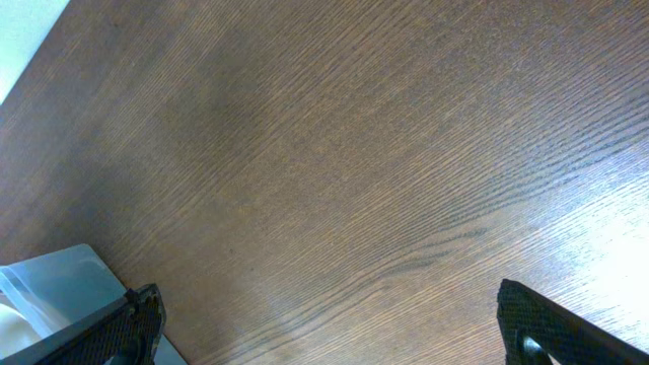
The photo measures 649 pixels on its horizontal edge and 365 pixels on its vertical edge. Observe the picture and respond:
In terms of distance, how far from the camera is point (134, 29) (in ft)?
1.062

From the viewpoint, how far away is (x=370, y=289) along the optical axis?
30.6 centimetres

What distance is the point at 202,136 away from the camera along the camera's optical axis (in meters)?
0.325

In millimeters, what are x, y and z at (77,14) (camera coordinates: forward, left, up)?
(338, 253, 173)

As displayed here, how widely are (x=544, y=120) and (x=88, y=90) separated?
1.427 ft

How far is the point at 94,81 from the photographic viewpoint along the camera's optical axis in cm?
34.7

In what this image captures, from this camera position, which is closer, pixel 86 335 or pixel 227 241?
pixel 86 335

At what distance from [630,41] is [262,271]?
34.8 centimetres

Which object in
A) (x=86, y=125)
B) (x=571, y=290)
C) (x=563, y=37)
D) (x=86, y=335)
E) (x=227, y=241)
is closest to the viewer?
(x=86, y=335)

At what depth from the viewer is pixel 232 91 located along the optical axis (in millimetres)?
308

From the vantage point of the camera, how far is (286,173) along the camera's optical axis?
308 mm

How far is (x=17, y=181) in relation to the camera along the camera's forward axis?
40.4 cm

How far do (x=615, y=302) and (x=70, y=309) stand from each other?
48.1 cm

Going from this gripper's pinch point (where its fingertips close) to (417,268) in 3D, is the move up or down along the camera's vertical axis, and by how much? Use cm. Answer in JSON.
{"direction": "down", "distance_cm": 4.2}

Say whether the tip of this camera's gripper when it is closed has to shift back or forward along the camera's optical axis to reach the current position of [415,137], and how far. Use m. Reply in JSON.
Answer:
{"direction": "forward", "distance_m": 0.177}

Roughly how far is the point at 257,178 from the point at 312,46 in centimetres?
13.1

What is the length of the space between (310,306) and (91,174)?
287 mm

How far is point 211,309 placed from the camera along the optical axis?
1.179 feet

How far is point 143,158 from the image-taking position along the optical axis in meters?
0.348

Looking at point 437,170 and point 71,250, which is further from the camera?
point 71,250

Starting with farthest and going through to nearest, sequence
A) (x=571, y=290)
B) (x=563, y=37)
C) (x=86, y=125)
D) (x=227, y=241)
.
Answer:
1. (x=86, y=125)
2. (x=227, y=241)
3. (x=571, y=290)
4. (x=563, y=37)

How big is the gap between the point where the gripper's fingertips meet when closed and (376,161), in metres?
0.202

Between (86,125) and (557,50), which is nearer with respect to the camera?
(557,50)

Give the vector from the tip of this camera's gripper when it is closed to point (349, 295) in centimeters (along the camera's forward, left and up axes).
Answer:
(21.8, -2.7, -7.4)

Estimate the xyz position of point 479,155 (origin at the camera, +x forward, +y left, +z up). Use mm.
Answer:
(262, -126, 20)

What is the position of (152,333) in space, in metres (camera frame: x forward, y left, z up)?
(0.091, 0.047, -0.043)

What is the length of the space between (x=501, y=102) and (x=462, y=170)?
0.193 ft
